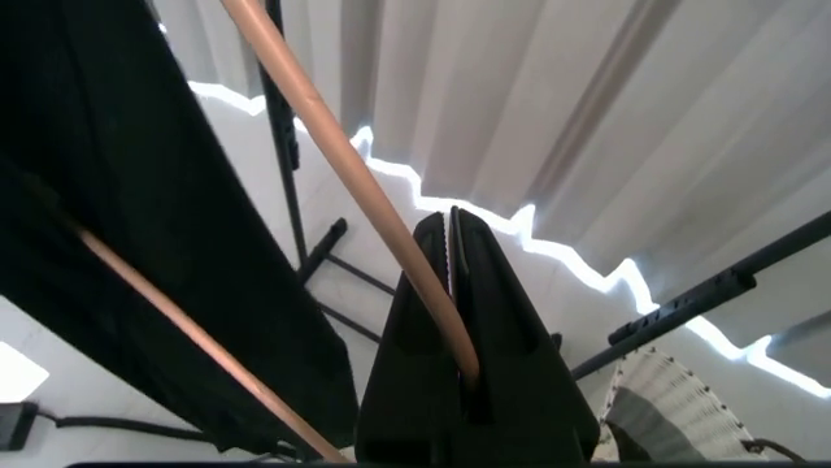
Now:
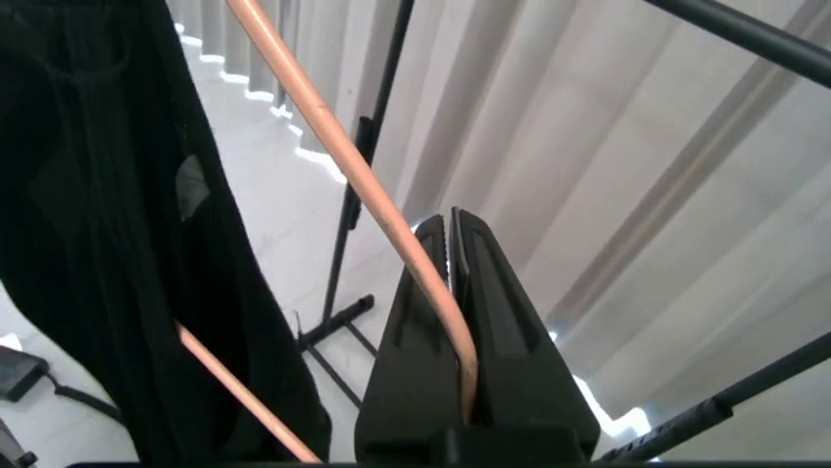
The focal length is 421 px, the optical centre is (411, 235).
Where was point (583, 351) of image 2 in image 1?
[566, 218]
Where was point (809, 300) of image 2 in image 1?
[809, 115]
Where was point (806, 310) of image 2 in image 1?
[805, 125]
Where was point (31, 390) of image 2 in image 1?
[31, 434]
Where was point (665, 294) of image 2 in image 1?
[650, 141]
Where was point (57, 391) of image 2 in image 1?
[60, 425]
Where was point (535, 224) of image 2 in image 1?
[495, 97]
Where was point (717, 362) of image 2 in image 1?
[709, 197]
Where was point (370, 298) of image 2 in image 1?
[342, 222]
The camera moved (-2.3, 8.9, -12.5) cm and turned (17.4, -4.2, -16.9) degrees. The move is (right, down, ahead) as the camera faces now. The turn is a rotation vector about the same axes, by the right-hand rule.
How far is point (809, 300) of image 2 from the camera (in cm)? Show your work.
Match in image 1: (809, 115)
Lens distortion: too large to triangulate
Depth by eye ~ 75.7 cm
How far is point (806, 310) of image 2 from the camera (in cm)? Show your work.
Match in image 1: (805, 125)
Lens distortion: too large to triangulate
Depth by eye ~ 76.5 cm
